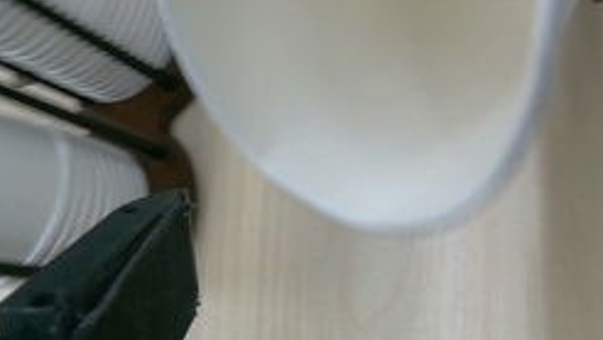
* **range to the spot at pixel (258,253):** 242 mm.
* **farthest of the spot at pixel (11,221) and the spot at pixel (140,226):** The spot at pixel (11,221).
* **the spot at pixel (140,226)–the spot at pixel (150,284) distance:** 9 mm.
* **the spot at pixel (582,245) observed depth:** 170 mm.
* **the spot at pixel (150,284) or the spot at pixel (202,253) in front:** The spot at pixel (150,284).
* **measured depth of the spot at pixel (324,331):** 214 mm.
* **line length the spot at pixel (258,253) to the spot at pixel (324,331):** 49 mm.
